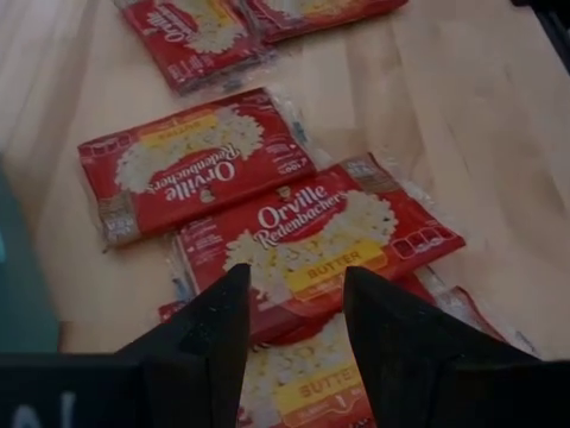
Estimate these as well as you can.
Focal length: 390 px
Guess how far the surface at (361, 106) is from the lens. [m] 0.337 m.
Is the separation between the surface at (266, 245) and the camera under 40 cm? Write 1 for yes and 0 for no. 1
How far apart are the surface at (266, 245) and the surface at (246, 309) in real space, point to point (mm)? 153 mm.
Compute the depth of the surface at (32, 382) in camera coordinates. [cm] 3.3 cm.
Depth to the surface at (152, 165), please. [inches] 11.1 in.
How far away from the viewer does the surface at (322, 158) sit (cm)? 30.6 cm.
